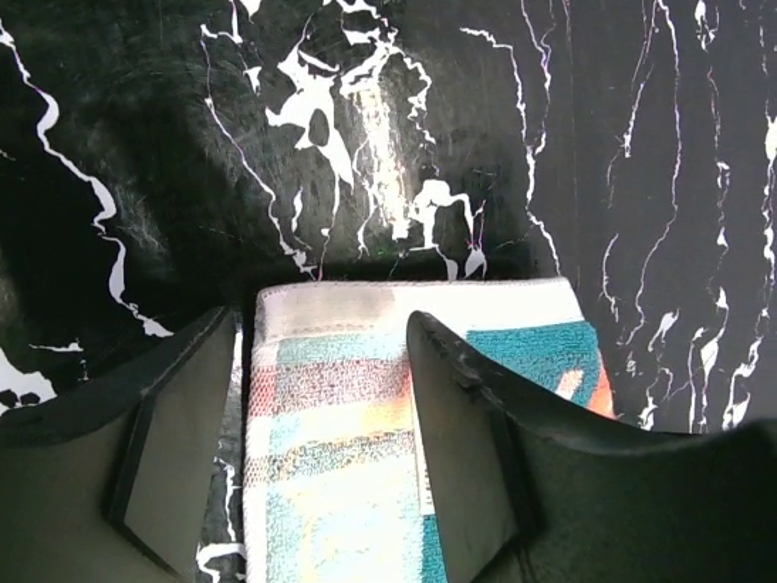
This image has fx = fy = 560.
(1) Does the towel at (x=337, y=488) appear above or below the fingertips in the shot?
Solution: below
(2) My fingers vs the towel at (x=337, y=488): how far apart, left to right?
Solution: right 0.6 centimeters
